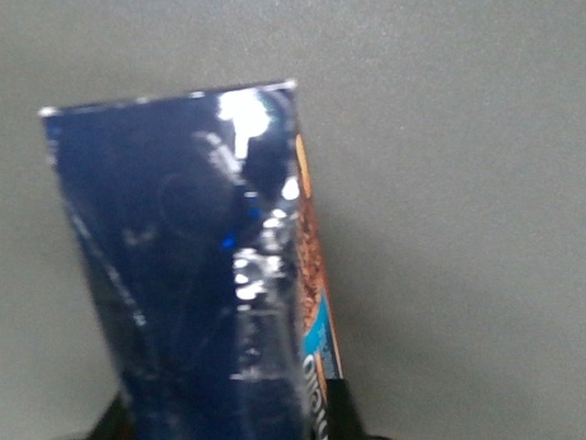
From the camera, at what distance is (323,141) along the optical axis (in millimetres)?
198

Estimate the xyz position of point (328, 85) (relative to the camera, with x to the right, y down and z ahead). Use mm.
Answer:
(14, -52, 193)

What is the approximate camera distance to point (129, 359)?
9.4 cm

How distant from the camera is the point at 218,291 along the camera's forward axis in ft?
0.30

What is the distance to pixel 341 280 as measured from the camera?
0.21 metres

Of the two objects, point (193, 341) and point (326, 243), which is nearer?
point (193, 341)

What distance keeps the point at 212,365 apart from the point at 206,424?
0.042 ft

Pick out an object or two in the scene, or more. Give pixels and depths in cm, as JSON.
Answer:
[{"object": "cookie box", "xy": [197, 293], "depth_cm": 9.1}]

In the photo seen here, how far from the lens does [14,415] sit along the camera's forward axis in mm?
224

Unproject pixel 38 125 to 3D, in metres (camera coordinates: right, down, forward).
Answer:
(-0.105, -0.039, 0.198)

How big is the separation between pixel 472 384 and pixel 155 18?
0.660ft

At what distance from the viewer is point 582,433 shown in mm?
221

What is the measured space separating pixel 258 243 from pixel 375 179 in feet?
0.39

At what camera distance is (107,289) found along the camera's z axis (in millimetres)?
91

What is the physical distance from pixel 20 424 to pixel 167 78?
6.93 inches

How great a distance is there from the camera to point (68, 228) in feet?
0.68

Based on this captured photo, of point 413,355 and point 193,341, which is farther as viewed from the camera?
point 413,355
